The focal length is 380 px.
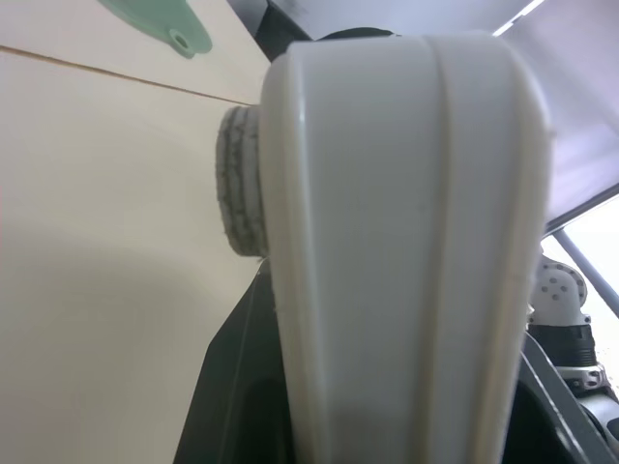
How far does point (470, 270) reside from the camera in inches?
2.27

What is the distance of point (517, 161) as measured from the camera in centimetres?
5.3

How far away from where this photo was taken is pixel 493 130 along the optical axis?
53 mm

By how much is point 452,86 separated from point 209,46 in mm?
448

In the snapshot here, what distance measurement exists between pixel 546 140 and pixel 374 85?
0.03m

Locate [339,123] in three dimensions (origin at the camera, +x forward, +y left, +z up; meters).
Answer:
(0.054, -0.004, 0.016)

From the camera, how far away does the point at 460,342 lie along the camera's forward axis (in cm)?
6.0

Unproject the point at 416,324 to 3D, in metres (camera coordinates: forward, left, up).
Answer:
(0.061, -0.017, -0.014)

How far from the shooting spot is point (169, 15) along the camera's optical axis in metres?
0.39

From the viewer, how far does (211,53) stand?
1.414 ft

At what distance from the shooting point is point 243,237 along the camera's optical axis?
62mm

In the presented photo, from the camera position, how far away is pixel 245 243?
63 millimetres

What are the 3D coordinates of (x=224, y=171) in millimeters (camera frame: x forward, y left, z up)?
(60, 13, 10)

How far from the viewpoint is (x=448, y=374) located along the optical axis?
62mm

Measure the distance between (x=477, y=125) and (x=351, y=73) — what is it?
0.02 metres
